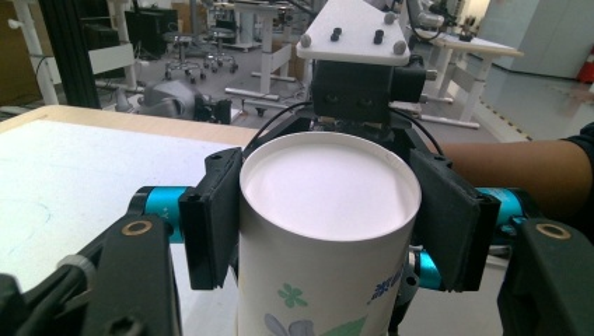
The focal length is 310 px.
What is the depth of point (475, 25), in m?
4.766
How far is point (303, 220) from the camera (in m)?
0.080
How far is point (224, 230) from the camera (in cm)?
8.2
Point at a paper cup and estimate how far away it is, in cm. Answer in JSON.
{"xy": [331, 191], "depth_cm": 9.1}
